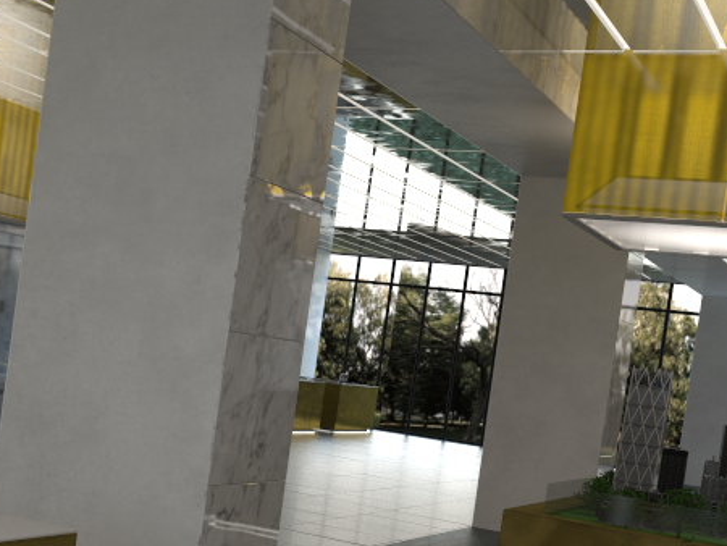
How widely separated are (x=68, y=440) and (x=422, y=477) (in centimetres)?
2205

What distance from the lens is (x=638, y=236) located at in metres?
18.0

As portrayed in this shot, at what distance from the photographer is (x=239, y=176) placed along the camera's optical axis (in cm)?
904

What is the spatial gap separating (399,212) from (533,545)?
1882 centimetres

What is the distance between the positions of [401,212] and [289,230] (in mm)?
25038

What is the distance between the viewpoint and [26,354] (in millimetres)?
9404

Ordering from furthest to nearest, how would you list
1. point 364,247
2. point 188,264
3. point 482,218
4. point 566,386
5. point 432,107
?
point 364,247
point 482,218
point 566,386
point 432,107
point 188,264

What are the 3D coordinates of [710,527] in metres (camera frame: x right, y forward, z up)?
(3.49, 16.38, -2.73)

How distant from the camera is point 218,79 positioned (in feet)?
30.0

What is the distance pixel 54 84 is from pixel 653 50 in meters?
8.42

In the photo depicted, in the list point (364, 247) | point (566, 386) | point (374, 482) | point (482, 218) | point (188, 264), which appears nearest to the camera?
point (188, 264)

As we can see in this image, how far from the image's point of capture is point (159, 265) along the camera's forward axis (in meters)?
9.16

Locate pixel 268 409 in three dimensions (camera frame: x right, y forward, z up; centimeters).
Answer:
(-63, 975, -94)

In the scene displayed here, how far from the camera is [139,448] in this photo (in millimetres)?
9068

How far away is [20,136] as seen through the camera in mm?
23230

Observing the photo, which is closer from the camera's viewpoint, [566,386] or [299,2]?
[299,2]

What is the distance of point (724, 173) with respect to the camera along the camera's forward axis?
16.0 m

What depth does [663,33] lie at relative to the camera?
15.4m

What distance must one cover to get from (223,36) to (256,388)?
2335 mm

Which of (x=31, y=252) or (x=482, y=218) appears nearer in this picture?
(x=31, y=252)

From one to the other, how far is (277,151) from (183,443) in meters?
2.03

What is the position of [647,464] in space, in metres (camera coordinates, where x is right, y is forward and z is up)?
(3.25, 18.45, -2.34)

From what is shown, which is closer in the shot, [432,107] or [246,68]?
[246,68]
